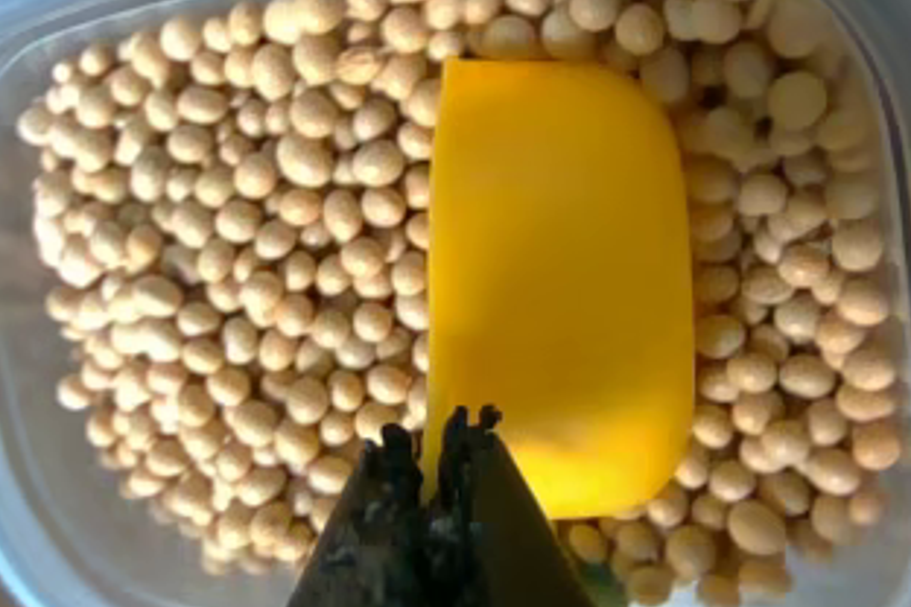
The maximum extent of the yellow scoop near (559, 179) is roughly 2 inches.
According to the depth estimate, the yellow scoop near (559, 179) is 4 inches from the camera.
